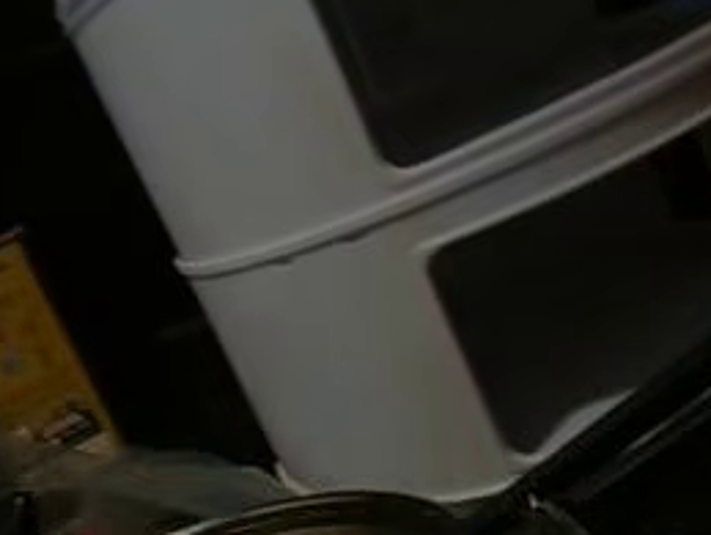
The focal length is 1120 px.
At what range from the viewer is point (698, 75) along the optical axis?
0.35 meters

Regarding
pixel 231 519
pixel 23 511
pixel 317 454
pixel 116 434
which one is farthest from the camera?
pixel 116 434

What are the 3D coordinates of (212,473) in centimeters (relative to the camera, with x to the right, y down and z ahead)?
(-4.9, 7.1, 37.7)

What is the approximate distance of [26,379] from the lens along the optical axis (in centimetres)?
58.0

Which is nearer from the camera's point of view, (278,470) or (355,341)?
(355,341)

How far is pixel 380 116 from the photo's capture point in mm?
344

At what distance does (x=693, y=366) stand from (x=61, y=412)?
0.44 meters

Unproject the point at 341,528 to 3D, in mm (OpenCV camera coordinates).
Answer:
(-3, 68, 286)

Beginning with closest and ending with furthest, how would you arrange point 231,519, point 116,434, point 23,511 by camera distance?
point 23,511, point 231,519, point 116,434

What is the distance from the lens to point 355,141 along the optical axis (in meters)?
0.34

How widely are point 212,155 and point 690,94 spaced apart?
14.6cm

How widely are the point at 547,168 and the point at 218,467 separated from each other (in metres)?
0.15

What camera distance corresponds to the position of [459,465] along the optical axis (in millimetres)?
362

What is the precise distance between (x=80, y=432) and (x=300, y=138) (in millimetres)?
305

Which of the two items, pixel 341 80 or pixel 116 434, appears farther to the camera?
pixel 116 434

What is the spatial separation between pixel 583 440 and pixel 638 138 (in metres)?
0.16

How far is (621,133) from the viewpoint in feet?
1.13

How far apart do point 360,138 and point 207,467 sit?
0.13 meters

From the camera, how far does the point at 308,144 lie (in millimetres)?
343

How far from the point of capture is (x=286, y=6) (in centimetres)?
33.0

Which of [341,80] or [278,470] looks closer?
[341,80]

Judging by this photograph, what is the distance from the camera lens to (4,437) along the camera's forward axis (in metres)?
0.55

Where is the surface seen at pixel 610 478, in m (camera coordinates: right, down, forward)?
(0.046, 0.038, 0.205)
